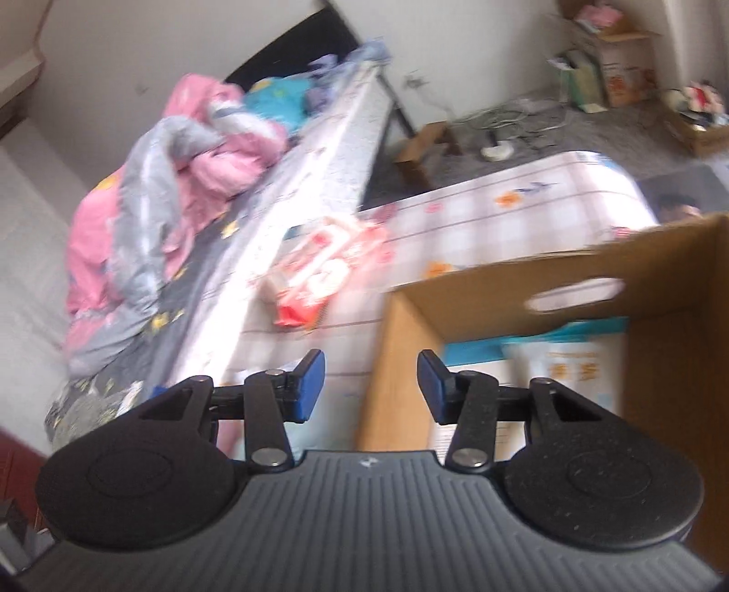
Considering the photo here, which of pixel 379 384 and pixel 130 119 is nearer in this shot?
pixel 379 384

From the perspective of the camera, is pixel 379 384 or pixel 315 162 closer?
pixel 379 384

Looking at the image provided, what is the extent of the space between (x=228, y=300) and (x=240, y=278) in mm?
52

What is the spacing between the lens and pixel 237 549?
0.034 meters

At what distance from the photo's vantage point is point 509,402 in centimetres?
8.3

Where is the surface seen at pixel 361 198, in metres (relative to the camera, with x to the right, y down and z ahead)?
(-0.032, -0.259, 1.082)

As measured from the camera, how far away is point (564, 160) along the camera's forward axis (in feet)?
1.312

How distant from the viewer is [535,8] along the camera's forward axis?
3.622ft

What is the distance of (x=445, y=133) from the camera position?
1355 millimetres

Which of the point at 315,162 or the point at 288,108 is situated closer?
the point at 315,162

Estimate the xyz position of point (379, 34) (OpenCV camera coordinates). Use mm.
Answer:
(43, -1232, 1406)

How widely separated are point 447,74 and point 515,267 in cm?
168.7

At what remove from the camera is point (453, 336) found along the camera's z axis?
287mm

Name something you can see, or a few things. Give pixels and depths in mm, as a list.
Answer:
- cardboard box (524,273): 221 mm

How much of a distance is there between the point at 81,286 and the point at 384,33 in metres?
1.795

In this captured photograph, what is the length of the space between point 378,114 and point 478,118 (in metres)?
0.571

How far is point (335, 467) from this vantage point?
0.177 ft

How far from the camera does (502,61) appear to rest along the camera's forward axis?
4.516ft
